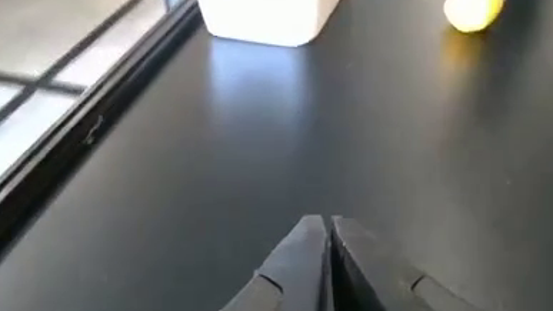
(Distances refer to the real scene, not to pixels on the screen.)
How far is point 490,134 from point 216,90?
0.24 metres

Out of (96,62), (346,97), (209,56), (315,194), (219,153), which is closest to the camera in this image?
(315,194)

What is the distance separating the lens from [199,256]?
300mm

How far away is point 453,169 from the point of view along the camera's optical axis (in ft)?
1.10

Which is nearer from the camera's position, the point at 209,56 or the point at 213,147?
the point at 213,147

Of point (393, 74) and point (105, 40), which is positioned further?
point (105, 40)

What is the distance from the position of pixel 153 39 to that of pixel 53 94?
5.716 ft

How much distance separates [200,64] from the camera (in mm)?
464

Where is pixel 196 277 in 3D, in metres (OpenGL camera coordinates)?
(-0.050, -0.076, -0.288)

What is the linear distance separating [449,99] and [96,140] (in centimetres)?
30.2

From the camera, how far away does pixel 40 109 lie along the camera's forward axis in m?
1.93

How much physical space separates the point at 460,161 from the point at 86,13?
8.625ft

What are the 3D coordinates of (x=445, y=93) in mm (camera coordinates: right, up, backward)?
(147, 54, -400)

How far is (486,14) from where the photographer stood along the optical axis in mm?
448

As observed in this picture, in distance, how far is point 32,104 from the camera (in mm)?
1960

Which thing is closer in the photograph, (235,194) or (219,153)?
(235,194)

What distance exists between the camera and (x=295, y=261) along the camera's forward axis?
0.08 metres

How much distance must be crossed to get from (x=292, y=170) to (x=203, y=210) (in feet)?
0.24

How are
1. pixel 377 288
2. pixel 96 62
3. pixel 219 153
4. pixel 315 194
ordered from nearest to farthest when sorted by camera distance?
pixel 377 288, pixel 315 194, pixel 219 153, pixel 96 62

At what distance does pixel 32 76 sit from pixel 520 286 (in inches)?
89.97

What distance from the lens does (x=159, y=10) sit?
2505 mm

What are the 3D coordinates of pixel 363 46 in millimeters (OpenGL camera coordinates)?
(88, 110, -467)

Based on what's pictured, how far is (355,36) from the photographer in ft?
1.58
